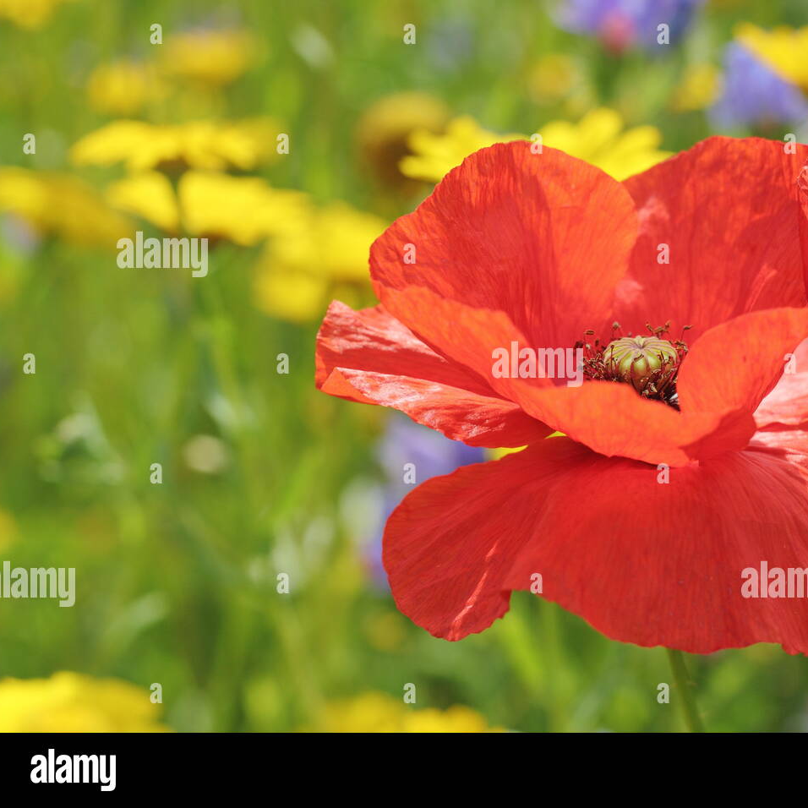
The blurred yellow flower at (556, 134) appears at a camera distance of 11 inches.
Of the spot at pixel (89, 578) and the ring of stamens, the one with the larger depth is the spot at pixel (89, 578).
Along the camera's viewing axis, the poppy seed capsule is 8 inches out.
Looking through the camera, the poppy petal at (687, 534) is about 7 inches away.
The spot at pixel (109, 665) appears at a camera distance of 14 inches.
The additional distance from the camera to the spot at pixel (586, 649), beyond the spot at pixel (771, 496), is 7 inches.
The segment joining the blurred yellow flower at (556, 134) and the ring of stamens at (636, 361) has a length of 4 inches.
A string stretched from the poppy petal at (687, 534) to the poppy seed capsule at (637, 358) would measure 1 inch.
